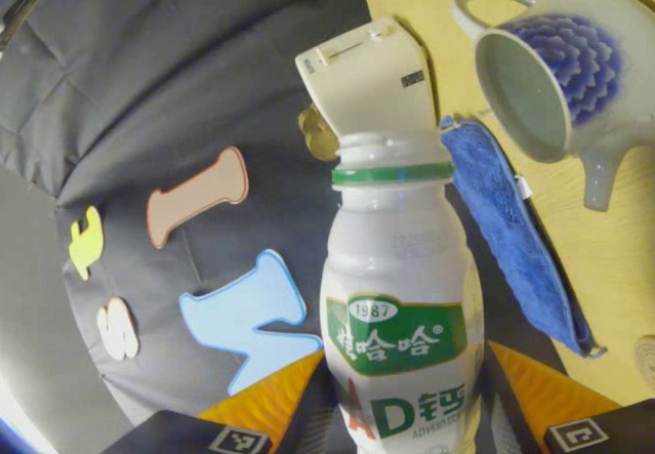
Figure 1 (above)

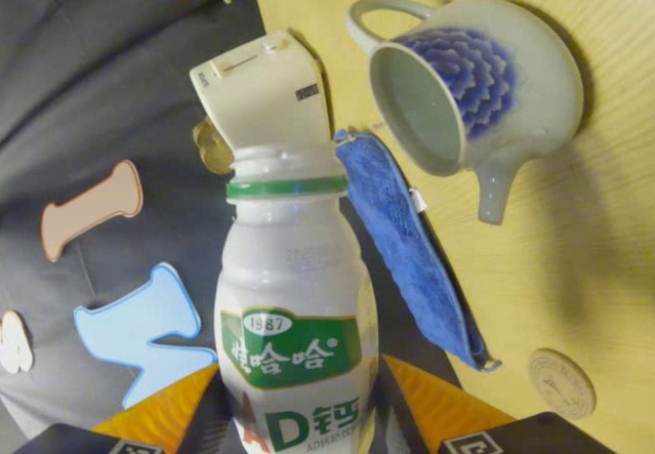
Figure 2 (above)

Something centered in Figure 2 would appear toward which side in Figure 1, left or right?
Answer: right
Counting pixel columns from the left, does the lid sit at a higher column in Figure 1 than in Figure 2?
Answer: yes
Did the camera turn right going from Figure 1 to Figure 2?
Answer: yes
